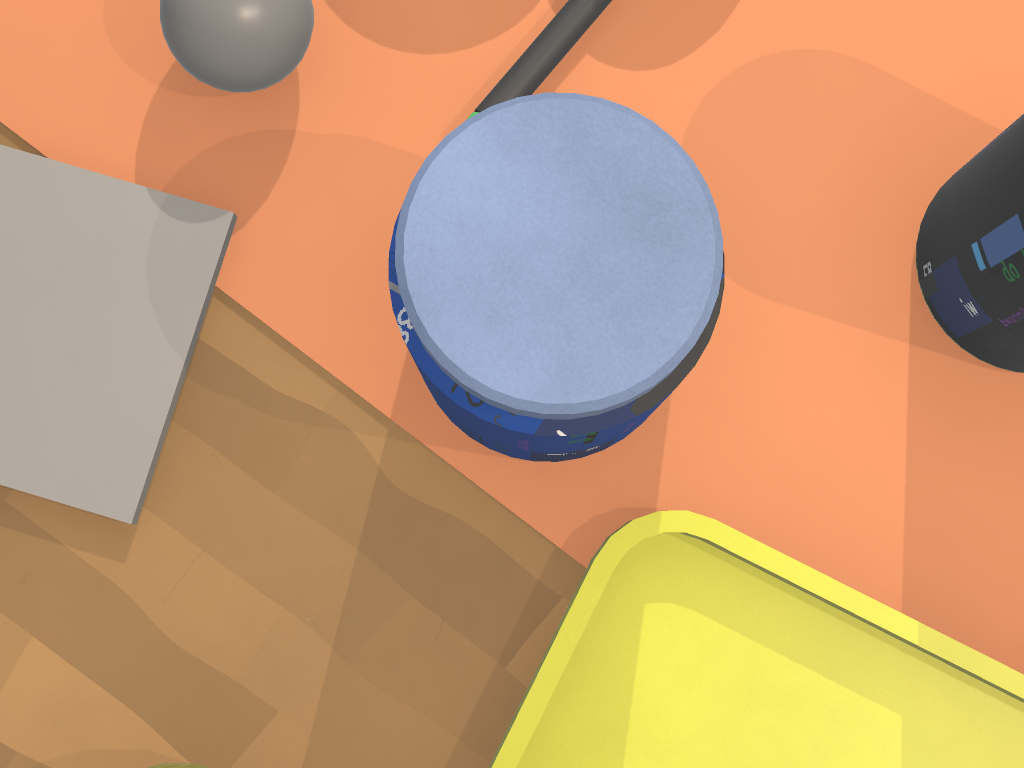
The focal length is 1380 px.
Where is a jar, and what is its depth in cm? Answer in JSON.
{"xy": [556, 273], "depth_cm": 29.3}
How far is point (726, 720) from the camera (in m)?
0.386
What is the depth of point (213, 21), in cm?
37.2
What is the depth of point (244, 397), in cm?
40.2
